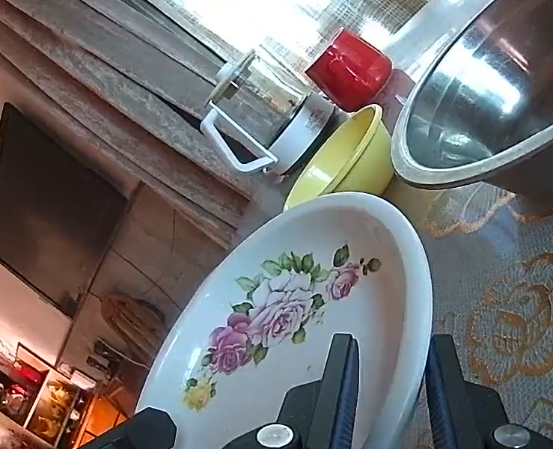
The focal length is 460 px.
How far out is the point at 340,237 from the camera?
173 mm

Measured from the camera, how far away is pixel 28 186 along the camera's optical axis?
1634 mm

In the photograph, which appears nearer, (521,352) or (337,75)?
(521,352)

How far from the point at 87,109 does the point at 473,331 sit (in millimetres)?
1276

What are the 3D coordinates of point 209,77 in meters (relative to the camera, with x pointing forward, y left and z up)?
(1.097, 0.178, 0.358)

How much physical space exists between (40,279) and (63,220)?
1.675 ft

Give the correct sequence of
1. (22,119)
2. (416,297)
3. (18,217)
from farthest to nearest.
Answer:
1. (18,217)
2. (22,119)
3. (416,297)

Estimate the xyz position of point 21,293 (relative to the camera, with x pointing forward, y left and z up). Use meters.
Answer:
(2.187, 1.398, -0.356)

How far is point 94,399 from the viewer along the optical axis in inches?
97.94

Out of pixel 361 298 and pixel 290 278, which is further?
pixel 290 278

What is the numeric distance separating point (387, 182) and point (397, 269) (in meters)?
0.21

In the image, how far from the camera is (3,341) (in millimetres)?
2653

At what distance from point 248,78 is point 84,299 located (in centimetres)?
171.6

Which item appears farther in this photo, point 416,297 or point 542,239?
point 542,239

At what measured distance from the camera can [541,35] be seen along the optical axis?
195 mm

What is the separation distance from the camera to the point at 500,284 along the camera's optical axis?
16.8 cm

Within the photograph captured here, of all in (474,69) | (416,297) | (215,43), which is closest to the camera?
(416,297)

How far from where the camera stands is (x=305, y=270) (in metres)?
0.19

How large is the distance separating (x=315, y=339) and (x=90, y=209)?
5.328 ft

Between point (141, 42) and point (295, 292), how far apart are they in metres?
1.06

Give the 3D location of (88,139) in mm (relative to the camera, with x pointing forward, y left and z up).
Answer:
(1281, 571, 244)

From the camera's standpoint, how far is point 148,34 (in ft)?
3.48

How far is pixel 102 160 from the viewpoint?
1480mm
